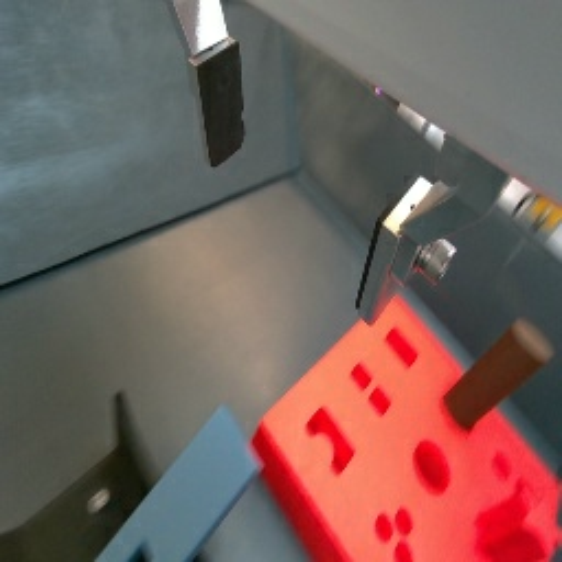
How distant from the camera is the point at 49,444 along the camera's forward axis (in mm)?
276

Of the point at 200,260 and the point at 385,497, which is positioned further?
the point at 200,260

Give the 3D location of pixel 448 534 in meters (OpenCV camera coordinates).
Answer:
(0.148, 0.161, 0.287)

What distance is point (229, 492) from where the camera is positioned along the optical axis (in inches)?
8.12

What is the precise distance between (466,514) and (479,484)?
0.111ft

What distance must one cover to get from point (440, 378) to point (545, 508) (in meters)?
0.126

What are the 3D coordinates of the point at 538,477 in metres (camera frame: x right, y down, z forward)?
(0.272, 0.152, 0.349)

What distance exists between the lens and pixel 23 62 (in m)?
0.338

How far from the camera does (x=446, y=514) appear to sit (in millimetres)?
296

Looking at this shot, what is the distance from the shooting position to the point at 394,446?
12.40 inches

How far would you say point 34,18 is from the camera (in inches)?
13.58

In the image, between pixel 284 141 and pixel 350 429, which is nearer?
pixel 350 429

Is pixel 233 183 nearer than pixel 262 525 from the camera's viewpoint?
No

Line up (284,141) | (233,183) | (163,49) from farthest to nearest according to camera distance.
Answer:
(284,141) > (233,183) > (163,49)

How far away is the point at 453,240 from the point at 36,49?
0.528 metres

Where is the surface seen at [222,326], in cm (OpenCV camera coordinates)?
(-5.9, 3.8, 38.9)

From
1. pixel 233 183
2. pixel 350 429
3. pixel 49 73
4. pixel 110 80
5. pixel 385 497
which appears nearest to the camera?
pixel 385 497

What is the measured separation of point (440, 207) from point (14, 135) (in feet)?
1.301

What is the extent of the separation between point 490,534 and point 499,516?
0.044 ft

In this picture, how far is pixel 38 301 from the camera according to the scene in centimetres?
33.5

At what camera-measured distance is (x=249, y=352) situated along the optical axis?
382 millimetres

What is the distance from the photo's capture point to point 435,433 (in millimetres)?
338

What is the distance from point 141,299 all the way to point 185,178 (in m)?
0.145
